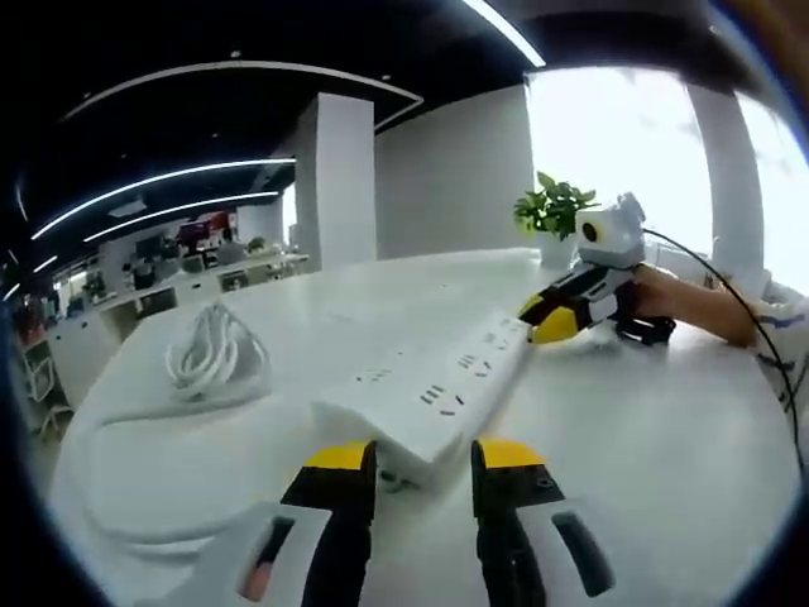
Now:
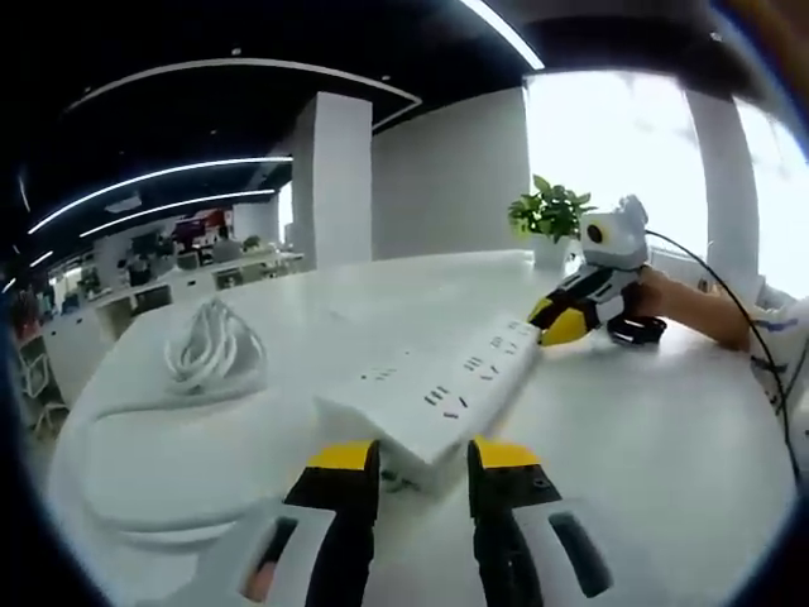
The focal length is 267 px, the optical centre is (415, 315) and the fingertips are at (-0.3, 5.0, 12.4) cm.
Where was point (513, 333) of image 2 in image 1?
[505, 330]
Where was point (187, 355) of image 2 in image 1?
[189, 362]
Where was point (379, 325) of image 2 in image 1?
[384, 327]
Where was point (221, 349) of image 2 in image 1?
[222, 355]
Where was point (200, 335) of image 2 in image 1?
[202, 340]
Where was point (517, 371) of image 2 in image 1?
[510, 367]
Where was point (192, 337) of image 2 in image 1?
[195, 341]
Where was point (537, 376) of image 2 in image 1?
[530, 373]
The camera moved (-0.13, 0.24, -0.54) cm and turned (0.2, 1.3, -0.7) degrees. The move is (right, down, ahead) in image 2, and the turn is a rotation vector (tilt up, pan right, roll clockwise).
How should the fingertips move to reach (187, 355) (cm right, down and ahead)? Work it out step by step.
In image 1: (189, 362)
Lens distortion: too large to triangulate
Depth ≈ 18.0 cm
Right of the camera ≈ -21.4 cm
Down from the camera ≈ 3.8 cm
Offset = (right, down, depth) − fingertips = (-21.4, 3.8, 18.0) − (-0.3, 5.0, 12.4) = (-21.1, -1.2, 5.6) cm
Between the fingers? no
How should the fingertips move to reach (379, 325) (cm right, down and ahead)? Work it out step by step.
In image 1: (384, 327)
Lens distortion: small
Corrected for the turn = (384, 327) rotated by (-0.2, -1.3, 0.7) degrees = (378, 328)
Shift in y = 328 − 325 = 3 px, too small to triangulate
Depth ≈ 33.3 cm
Right of the camera = (x − centre x) × depth ÷ focal length = (379 − 415) × 33.3 ÷ 267 = -4.5 cm
Down from the camera = (y − centre y) × depth ÷ focal length = (325 − 315) × 33.3 ÷ 267 = 1.2 cm
Offset = (right, down, depth) − fingertips = (-4.5, 1.2, 33.3) − (-0.3, 5.0, 12.4) = (-4.2, -3.8, 20.9) cm
Between the fingers? no
